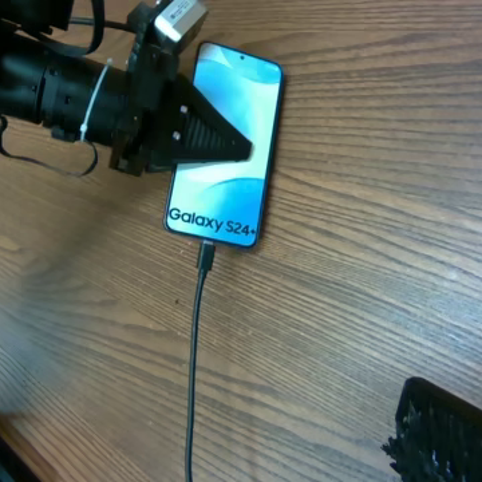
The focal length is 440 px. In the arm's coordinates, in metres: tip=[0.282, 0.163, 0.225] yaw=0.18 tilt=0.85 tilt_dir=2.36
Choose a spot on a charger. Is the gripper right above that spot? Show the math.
Charger: pixel (206, 257)
Going straight down, the gripper lands at: (382, 364)
Gap right in the picture ≈ -0.121 m
Gap up in the picture ≈ 0.080 m
Picture right, in the arm's axes = (cos(yaw), sin(yaw)) = (cos(0.18), sin(0.18)) = (0.984, 0.179)
Picture up, in the arm's axes = (-sin(yaw), cos(yaw)) = (-0.179, 0.984)
Move = gap right · picture right + gap up · picture up = -0.121 · (0.984, 0.179) + 0.080 · (-0.179, 0.984) = (-0.133, 0.057) m
New position = tip + move = (0.282, 0.163) + (-0.133, 0.057) = (0.149, 0.220) m
Distance to move = √((-0.133)² + 0.057²) = 0.145 m
Lined up (within 0.02 m)? 0.145 ≥ 0.02, so no
